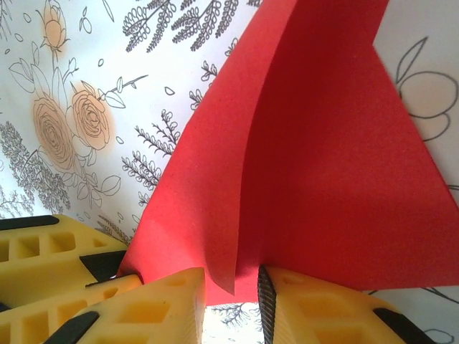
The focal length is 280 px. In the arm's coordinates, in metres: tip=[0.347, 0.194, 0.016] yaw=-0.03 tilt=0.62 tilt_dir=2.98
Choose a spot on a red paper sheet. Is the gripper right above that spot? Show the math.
Red paper sheet: at (308, 185)
Going straight down, the gripper lands at: (237, 276)
Error right in the picture ≈ 0.021 m
Error up in the picture ≈ 0.037 m
Picture right, in the arm's axes = (cos(yaw), sin(yaw)) = (cos(-0.03), sin(-0.03)) = (1.000, -0.030)
Picture up, in the arm's axes = (-sin(yaw), cos(yaw)) = (0.030, 1.000)
Move = error right × picture right + error up × picture up = 0.021 × (1.000, -0.030) + 0.037 × (0.030, 1.000) = (0.022, 0.036) m
New position = tip + move = (0.347, 0.194) + (0.022, 0.036) = (0.369, 0.230) m
Length of the move = √(0.022² + 0.036²) = 0.042 m
Lined up (within 0.02 m)? 0.042 ≥ 0.02, so no
